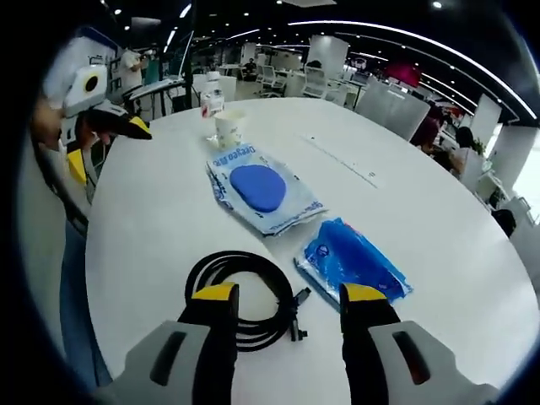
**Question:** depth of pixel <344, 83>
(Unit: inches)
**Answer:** About 115.8 in

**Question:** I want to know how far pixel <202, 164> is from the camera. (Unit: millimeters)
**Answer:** About 336 mm

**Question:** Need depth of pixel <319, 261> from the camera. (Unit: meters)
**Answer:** About 0.203 m

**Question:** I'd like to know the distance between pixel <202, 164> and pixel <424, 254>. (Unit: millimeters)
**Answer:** About 467 mm

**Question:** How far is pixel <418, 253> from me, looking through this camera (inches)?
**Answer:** About 9.6 in

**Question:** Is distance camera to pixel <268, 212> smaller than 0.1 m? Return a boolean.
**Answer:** False

